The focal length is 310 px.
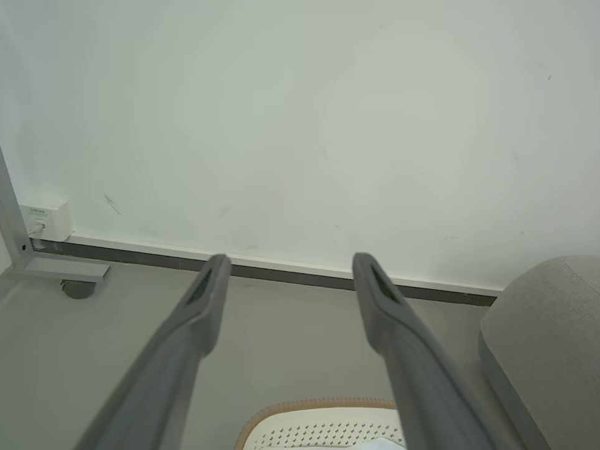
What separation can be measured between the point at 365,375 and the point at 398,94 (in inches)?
22.90

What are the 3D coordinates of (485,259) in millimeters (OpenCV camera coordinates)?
(507, 95, 842)

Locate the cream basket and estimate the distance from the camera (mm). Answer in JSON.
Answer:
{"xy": [322, 425], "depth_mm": 436}

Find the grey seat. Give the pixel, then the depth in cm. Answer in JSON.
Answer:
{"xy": [558, 324], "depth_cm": 50.4}

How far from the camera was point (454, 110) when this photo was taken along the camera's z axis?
0.638 metres

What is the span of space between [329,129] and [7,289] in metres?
0.761

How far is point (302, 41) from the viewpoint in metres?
0.561

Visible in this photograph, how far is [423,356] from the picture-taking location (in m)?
0.068

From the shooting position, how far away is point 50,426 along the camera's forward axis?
0.433 metres

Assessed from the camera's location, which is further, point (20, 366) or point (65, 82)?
point (65, 82)

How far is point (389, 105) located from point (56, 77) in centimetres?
65.4

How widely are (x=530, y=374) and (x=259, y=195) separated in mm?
630

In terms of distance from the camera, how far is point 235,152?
0.656m

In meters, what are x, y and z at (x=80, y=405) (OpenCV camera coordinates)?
(-0.371, 0.306, 0.470)

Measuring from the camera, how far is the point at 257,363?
61.3 cm

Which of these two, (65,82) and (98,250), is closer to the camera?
(65,82)

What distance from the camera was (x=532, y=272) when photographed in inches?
23.49

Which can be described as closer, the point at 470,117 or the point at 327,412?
the point at 327,412

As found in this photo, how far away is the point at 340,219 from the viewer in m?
0.755
